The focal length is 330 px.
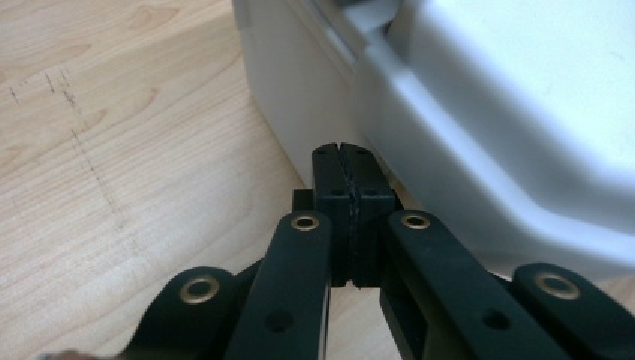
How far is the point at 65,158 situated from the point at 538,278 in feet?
0.746

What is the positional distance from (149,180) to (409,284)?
167 millimetres

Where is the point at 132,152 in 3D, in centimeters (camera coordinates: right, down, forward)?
(-11.0, -1.7, 19.2)

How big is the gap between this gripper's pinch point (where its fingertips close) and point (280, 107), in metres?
0.082

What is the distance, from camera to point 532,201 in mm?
68

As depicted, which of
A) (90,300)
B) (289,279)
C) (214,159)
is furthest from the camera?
(214,159)

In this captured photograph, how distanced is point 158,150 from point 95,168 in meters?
0.035

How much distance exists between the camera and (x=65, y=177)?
0.595ft

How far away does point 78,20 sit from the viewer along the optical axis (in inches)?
9.00

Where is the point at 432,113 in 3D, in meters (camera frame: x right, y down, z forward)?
(0.027, -0.016, 0.078)

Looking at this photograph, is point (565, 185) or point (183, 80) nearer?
point (565, 185)

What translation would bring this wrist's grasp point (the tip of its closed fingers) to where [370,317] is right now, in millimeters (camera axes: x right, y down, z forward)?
(23, 76, 62)

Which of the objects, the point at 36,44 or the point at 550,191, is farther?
the point at 36,44

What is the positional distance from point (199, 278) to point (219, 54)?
0.666 ft

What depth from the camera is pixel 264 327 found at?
0.051m

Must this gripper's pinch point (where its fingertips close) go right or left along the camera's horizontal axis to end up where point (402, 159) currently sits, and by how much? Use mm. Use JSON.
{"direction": "right", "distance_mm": 19}

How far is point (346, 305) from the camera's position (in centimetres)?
17.1

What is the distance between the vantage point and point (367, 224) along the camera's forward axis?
8.7 centimetres

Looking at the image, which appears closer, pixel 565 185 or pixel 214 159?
pixel 565 185

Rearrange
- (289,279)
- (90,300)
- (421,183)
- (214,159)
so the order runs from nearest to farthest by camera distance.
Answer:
(289,279) < (421,183) < (90,300) < (214,159)

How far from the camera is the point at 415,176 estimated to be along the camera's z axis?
0.089m

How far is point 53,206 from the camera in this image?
0.572 ft

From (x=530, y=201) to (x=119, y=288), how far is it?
17.9 cm

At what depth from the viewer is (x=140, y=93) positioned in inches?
8.23

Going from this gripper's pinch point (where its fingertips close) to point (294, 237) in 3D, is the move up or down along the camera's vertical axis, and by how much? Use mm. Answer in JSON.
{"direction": "down", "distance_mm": 18}

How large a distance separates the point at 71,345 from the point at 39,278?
0.124ft

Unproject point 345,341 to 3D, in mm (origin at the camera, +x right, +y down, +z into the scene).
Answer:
(14, 81, 164)
